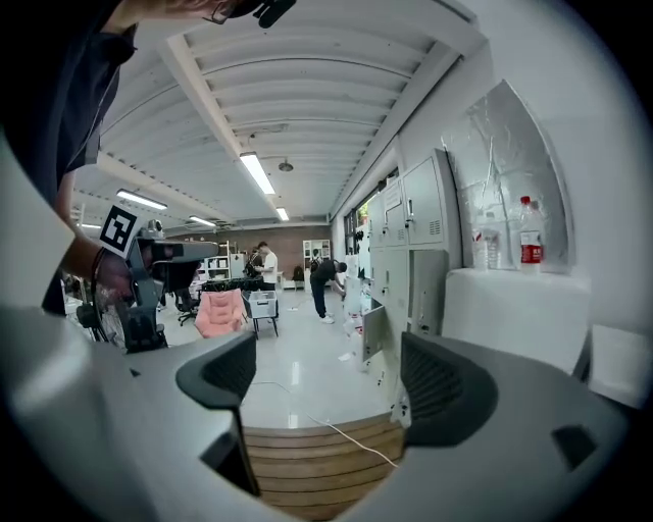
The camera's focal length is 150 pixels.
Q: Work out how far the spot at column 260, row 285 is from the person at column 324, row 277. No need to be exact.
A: ~1.3 metres.
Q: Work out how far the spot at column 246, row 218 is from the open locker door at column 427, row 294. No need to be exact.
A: ~5.4 metres.
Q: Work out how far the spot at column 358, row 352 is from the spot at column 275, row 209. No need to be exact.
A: ~3.5 metres.
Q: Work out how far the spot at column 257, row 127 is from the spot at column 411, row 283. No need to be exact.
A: ~2.2 metres.
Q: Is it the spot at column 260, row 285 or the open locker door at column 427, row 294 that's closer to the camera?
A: The open locker door at column 427, row 294.
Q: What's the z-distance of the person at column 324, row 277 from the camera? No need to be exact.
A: ~2.9 metres.
